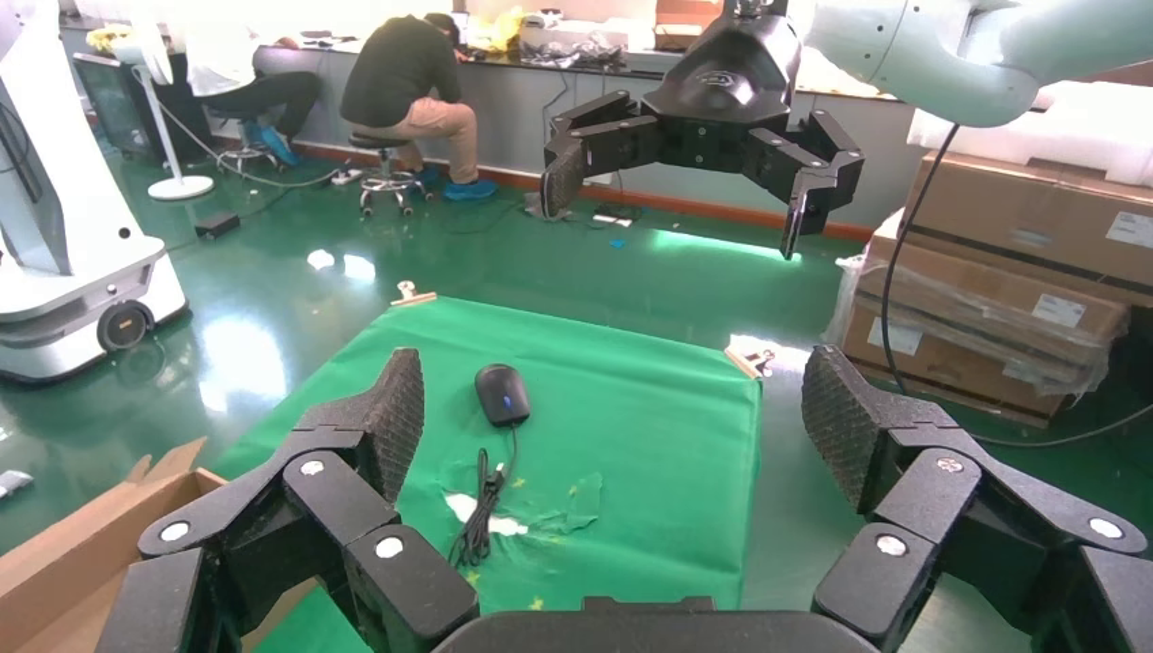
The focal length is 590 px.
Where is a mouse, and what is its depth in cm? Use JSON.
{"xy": [502, 393], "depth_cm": 74.2}
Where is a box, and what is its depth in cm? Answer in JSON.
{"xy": [1050, 223], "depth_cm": 157.2}
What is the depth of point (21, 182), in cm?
165.1
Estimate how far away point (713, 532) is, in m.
0.617
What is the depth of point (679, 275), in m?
2.644
